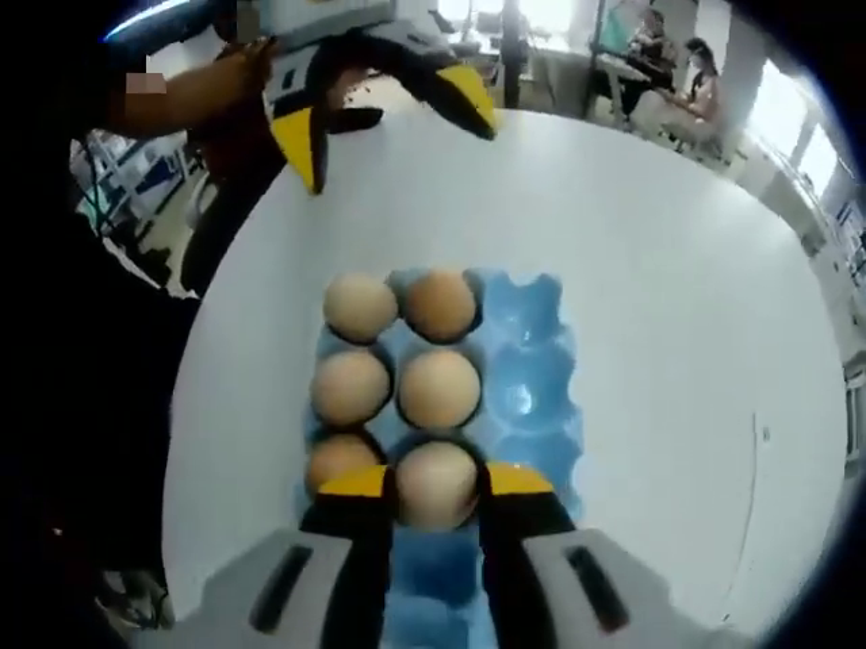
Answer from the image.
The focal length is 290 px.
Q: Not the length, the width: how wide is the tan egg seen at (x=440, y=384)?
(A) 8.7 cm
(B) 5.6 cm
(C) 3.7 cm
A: C
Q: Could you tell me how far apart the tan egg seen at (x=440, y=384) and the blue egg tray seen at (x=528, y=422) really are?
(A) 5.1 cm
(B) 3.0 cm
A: A
